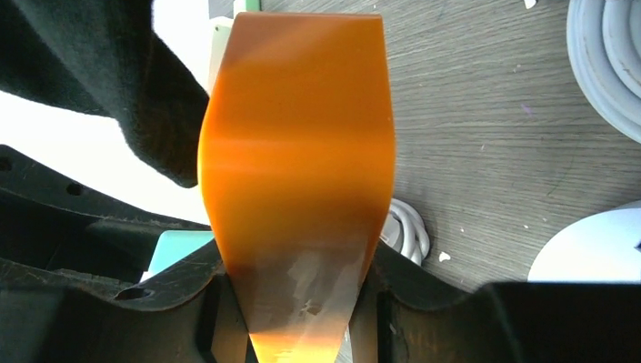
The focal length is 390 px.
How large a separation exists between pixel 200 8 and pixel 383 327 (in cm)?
87.5

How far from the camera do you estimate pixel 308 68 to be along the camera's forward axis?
74mm

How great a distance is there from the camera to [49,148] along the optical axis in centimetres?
70.8

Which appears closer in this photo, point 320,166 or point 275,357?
point 320,166

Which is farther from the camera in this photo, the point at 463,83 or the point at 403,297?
the point at 463,83

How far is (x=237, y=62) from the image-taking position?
7.4 cm

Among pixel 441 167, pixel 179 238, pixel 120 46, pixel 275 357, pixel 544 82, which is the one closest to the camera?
pixel 120 46

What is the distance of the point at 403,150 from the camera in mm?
297

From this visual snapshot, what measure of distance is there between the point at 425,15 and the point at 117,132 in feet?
2.256

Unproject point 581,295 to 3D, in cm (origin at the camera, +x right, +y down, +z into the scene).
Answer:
(2.2, 1.0, 3.4)

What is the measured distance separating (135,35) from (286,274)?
0.193 ft

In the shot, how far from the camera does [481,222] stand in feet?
0.798

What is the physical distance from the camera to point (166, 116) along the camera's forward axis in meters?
0.084

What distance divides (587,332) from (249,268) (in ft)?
0.229

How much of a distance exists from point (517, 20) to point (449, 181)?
10.2 cm

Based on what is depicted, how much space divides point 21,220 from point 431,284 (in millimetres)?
196

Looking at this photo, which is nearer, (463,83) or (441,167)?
(463,83)

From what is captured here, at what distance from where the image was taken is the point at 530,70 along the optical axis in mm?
206

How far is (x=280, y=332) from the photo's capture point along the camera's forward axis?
0.125 metres

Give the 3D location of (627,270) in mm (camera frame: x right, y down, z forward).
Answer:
(116, 34, 152)

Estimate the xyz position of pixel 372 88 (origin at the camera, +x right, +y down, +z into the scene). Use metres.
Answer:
(0.009, -0.017, 0.072)

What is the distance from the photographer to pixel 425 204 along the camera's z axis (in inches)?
11.22

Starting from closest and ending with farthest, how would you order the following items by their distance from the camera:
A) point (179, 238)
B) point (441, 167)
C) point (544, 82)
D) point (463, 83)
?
point (179, 238), point (544, 82), point (463, 83), point (441, 167)
